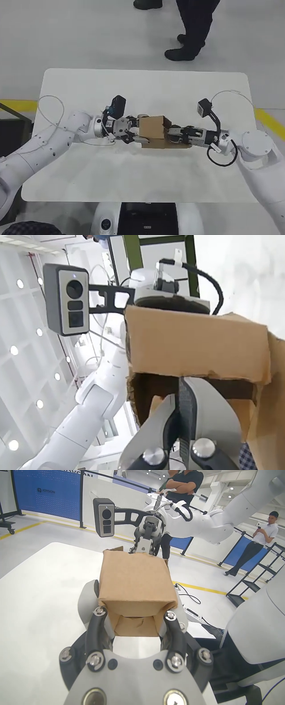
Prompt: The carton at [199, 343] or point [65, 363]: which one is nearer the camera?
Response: the carton at [199, 343]

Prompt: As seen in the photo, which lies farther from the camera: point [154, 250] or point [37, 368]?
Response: point [37, 368]

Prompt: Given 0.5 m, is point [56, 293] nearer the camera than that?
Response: yep

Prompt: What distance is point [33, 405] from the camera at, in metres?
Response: 5.63 m

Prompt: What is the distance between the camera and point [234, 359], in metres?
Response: 0.13 m

